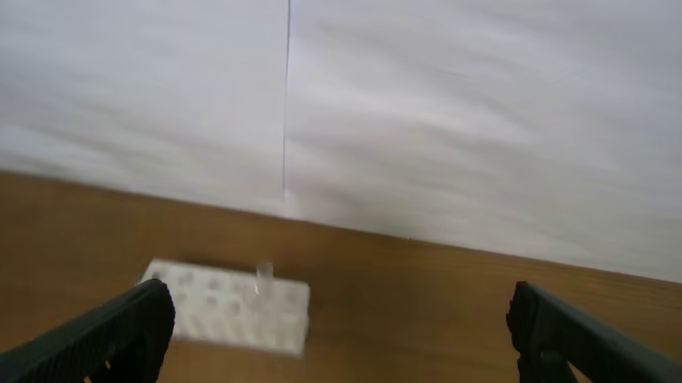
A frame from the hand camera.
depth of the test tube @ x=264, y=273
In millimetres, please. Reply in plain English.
The distance between the lens and the test tube @ x=264, y=273 is 388mm.

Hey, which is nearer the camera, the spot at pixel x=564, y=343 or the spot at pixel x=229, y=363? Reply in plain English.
The nearer to the camera, of the spot at pixel x=564, y=343 and the spot at pixel x=229, y=363, is the spot at pixel x=564, y=343.

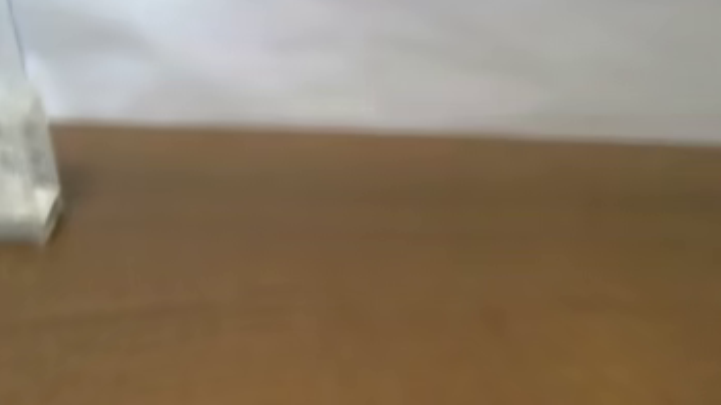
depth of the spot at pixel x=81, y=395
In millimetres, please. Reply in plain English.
The distance between the lens and the spot at pixel x=81, y=395 is 343mm.

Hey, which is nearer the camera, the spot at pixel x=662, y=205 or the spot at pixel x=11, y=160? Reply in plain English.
The nearer to the camera, of the spot at pixel x=662, y=205 and the spot at pixel x=11, y=160, is the spot at pixel x=11, y=160.

